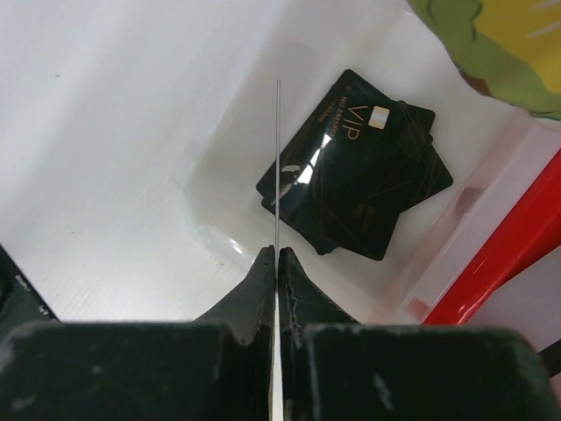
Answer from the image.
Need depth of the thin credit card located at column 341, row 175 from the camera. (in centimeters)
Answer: 21.5
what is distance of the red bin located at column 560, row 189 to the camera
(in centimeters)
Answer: 11.9
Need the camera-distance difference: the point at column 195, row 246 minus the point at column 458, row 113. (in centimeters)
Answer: 6.3
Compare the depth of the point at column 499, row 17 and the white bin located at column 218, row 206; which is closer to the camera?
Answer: point at column 499, row 17
